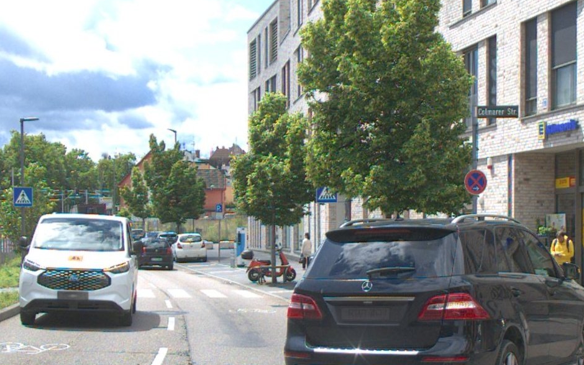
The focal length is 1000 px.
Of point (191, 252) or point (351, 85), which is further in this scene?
point (191, 252)

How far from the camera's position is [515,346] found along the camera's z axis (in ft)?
28.2

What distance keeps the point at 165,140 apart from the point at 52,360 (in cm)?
4837

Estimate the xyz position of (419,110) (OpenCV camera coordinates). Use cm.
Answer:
(235, -124, 1847)

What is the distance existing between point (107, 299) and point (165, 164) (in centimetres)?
4341

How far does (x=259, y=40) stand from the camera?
2636 inches

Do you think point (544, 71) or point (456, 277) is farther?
point (544, 71)

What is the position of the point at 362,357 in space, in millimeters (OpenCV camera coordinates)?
(572, 1345, 8027)

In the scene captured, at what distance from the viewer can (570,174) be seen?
2853cm

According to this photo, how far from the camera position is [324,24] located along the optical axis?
67.2ft

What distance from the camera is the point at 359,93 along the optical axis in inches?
735

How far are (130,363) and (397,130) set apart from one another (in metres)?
7.53

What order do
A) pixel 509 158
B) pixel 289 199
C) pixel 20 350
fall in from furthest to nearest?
1. pixel 289 199
2. pixel 509 158
3. pixel 20 350

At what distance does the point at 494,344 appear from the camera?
25.9 feet

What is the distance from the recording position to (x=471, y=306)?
26.0 ft

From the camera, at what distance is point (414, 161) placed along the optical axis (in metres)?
17.8

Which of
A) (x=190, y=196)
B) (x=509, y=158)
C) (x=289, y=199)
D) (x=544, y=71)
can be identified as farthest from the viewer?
(x=190, y=196)

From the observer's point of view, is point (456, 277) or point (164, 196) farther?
point (164, 196)

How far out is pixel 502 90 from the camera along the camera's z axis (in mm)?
28956

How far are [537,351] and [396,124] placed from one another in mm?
9818

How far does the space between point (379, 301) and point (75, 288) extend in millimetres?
10267

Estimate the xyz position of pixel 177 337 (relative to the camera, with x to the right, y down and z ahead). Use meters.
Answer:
(-1.89, 2.43, 16.41)

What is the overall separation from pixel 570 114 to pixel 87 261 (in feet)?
43.4
